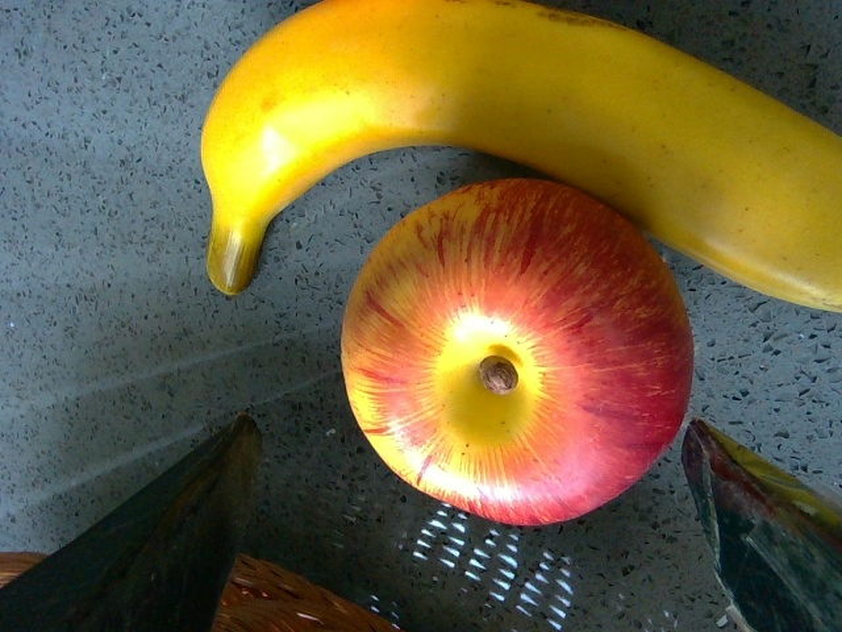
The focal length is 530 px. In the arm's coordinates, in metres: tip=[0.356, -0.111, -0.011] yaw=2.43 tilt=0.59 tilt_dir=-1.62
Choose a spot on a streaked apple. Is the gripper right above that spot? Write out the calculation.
Streaked apple: pixel (516, 353)
Spot straight below the gripper: (468, 433)
Error right in the image ≈ 0.010 m
Error up in the image ≈ 0.016 m
Image right, in the arm's axes = (cos(yaw), sin(yaw)) = (cos(2.43), sin(2.43)) = (-0.757, 0.653)
Image up, in the arm's axes = (-sin(yaw), cos(yaw)) = (-0.653, -0.757)
Move = error right * image right + error up * image up = 0.010 * (-0.757, 0.653) + 0.016 * (-0.653, -0.757) = (-0.018, -0.006) m
Target = tip + move = (0.356, -0.111) + (-0.018, -0.006) = (0.338, -0.117) m
Distance to move = sqrt((-0.018)^2 + (-0.006)^2) = 0.019 m
Lined up (within 0.02 m)? 0.019 < 0.02, so yes
